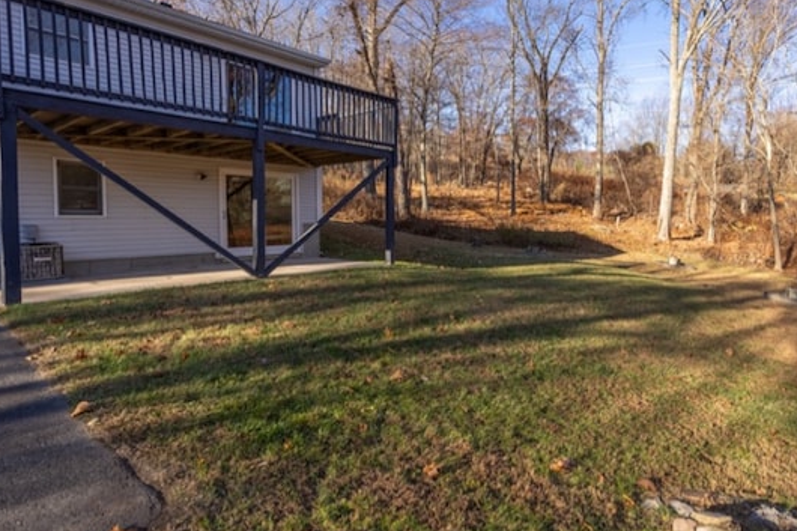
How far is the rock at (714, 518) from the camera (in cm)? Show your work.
Endpoints: (690, 516), (733, 522)
Real size ≈ 21.2 cm
Apparent size = √((733 - 690)² + (522 - 516)²) = 43 px
Focal length ≈ 490 px
Distance from the camera = focal length × real size / apparent size = 490 × 21.2 / 43 = 241.6 cm
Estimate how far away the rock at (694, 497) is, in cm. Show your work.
Endpoints: (677, 495), (710, 499)
Real size ≈ 17.9 cm
Apparent size = √((710 - 677)² + (499 - 495)²) = 33 px
Distance from the camera = focal length × real size / apparent size = 490 × 17.9 / 33 = 265.8 cm
